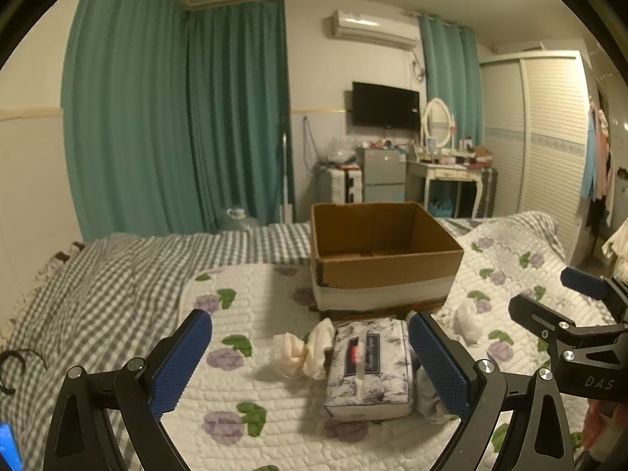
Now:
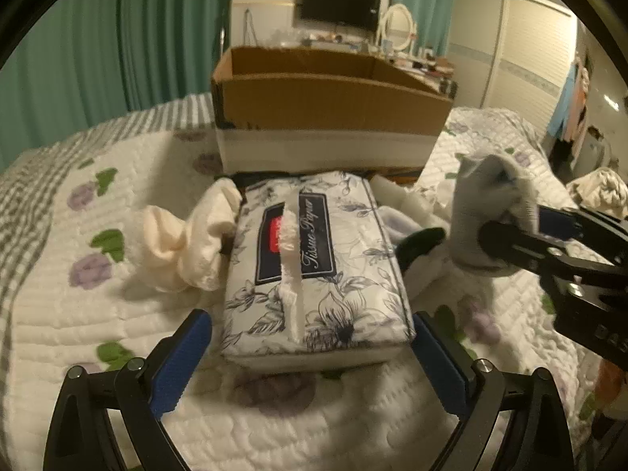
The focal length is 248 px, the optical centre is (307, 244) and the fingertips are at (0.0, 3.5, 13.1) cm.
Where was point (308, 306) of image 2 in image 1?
[366, 385]
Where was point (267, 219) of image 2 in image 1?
[350, 345]
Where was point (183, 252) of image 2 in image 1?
[307, 360]
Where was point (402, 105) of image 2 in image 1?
[428, 264]
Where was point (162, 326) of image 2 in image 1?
[284, 395]
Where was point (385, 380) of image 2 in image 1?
[403, 425]
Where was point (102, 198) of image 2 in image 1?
[227, 311]
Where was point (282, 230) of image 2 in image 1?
[357, 352]
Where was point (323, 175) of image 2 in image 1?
[379, 321]
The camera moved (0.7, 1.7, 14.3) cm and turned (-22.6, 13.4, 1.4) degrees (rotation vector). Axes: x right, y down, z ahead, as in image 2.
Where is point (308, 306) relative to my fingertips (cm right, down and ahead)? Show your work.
In image 1: (366, 385)
Lens distortion: too large to triangulate
Estimated depth: about 9.8 cm
Right of the camera = (x - centre x) * depth / focal length = (308 - 307) * 9.8 / 248 = 0.0 cm
Down from the camera = (y - centre y) * depth / focal length = (306 - 244) * 9.8 / 248 = 2.5 cm
From the fingertips = (right, down, depth) - fingertips = (0.0, 2.5, 9.8) - (0.0, 3.5, 13.1) = (0.0, -1.0, -3.3) cm
Between the fingers? no
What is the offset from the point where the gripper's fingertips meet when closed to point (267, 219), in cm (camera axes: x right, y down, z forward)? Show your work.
In image 1: (350, 345)
Lens distortion: too large to triangulate
Estimated depth: about 12.9 cm
Right of the camera = (x - centre x) * depth / focal length = (267 - 307) * 12.9 / 248 = -2.1 cm
Down from the camera = (y - centre y) * depth / focal length = (219 - 244) * 12.9 / 248 = -1.3 cm
From the fingertips = (right, down, depth) - fingertips = (-2.1, -1.3, 12.9) - (0.0, 3.5, 13.1) = (-2.1, -4.8, -0.2) cm
Between the fingers? no
